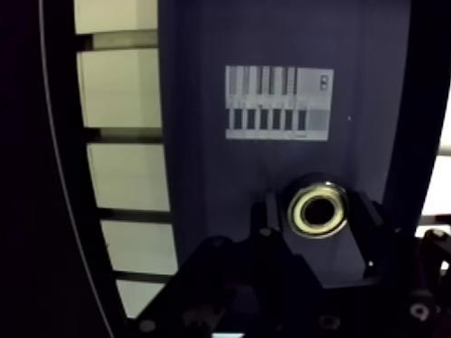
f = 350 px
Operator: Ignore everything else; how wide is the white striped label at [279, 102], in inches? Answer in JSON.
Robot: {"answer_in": 2.0}
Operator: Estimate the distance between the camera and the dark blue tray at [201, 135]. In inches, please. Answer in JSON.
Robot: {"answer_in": 6.5}
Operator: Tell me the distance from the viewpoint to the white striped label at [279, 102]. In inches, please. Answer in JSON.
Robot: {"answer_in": 6.2}
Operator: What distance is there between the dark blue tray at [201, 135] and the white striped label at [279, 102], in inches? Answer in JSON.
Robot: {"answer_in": 1.6}
